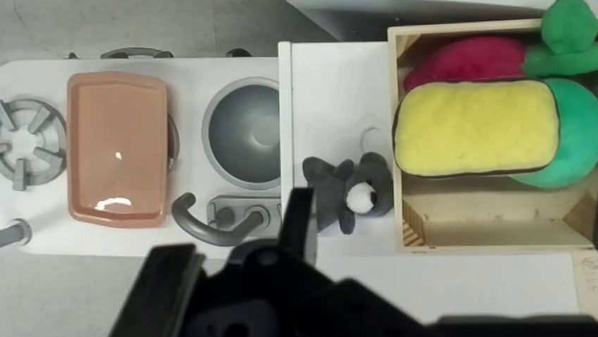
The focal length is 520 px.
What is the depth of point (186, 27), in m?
1.148
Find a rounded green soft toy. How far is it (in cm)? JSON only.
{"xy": [583, 133], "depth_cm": 27.9}
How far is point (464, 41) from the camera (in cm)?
29.5
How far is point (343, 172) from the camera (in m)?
0.334
